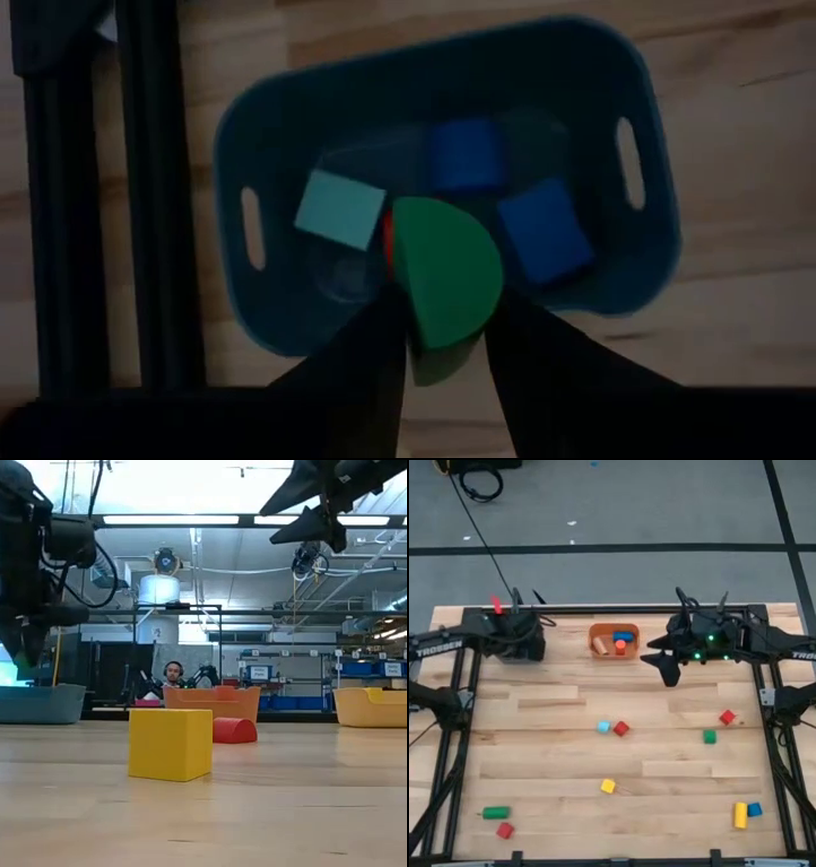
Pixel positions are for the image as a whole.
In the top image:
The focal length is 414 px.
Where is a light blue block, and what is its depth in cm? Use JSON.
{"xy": [341, 210], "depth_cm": 18.5}
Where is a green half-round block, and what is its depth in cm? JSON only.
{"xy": [440, 273], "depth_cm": 8.4}
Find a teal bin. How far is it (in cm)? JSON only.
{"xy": [625, 273], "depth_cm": 14.9}
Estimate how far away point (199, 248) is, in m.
0.22
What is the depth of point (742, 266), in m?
0.18
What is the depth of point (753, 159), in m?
0.18
